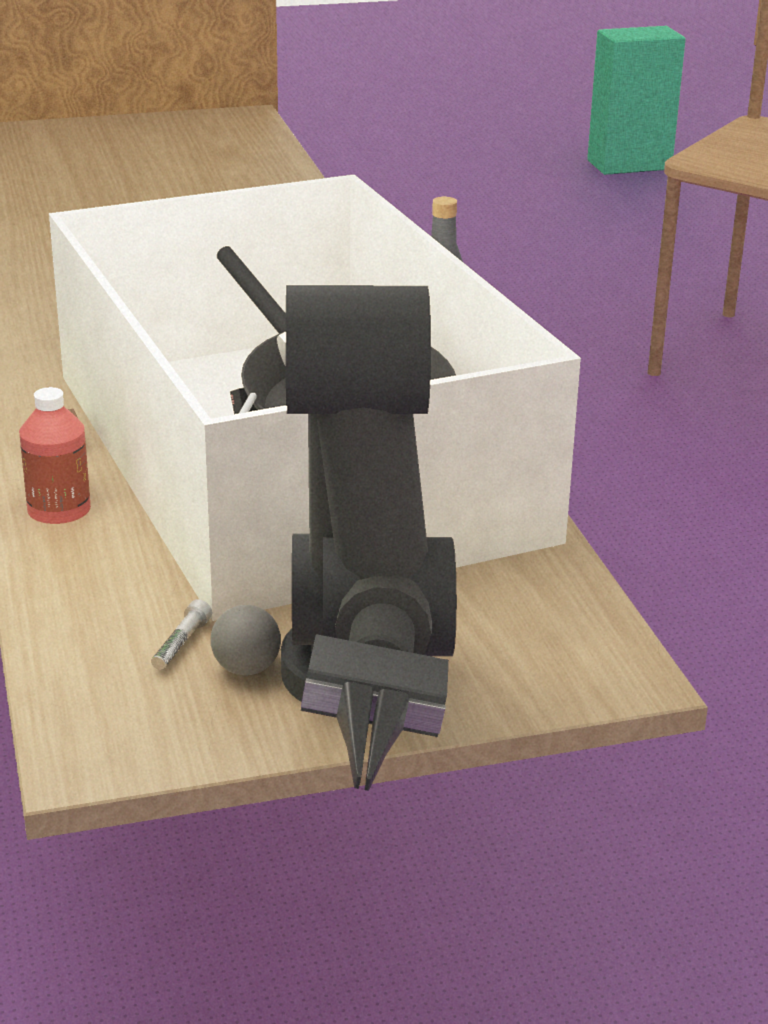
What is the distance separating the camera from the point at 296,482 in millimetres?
1669

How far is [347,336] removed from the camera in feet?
4.288

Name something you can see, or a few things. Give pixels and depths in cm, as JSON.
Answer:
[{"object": "ball", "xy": [245, 640], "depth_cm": 158.7}]

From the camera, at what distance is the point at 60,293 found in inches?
82.59

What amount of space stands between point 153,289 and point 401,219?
334 mm

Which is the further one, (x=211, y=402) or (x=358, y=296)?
(x=211, y=402)

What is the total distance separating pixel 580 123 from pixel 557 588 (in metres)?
3.593

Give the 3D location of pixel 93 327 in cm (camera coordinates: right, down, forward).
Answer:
(-33.3, -21.2, 196.1)

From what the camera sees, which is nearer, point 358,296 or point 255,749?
point 358,296

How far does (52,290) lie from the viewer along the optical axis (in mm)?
2426

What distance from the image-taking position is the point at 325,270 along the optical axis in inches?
88.59

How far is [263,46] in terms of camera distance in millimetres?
3151

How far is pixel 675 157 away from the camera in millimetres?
3419

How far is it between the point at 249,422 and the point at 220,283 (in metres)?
0.624

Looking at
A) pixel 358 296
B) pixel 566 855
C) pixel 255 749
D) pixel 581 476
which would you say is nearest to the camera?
pixel 358 296

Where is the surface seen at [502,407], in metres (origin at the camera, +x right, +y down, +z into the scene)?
(0.120, -0.105, 1.726)

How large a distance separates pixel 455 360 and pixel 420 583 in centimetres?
62.7

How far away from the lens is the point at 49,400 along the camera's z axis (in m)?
1.813
